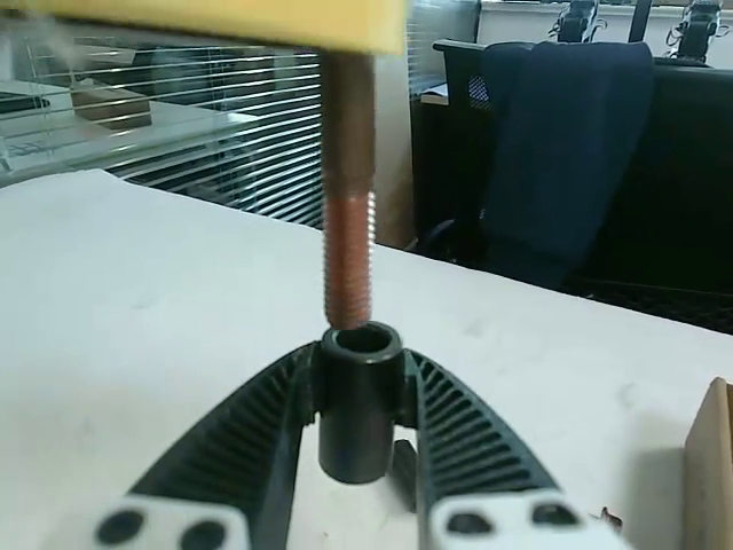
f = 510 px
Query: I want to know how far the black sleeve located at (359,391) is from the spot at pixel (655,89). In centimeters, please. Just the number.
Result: 48.1
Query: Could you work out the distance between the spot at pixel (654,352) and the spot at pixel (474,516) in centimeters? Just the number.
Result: 34.5
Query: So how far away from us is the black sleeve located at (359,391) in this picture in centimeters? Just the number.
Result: 12.1
